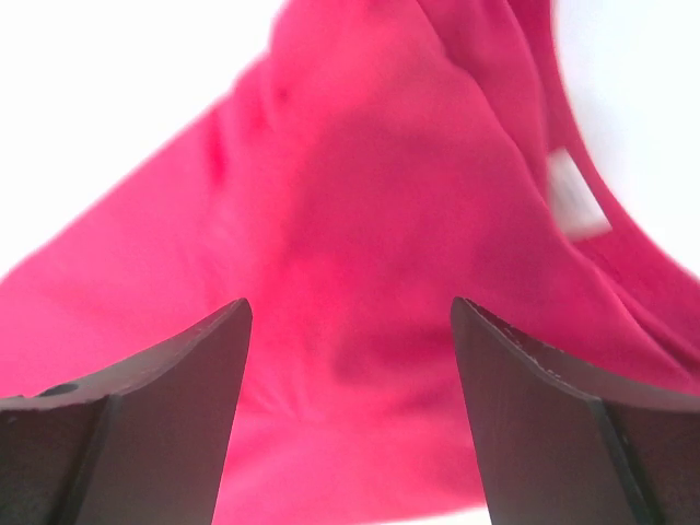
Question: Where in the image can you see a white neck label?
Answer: 574,191

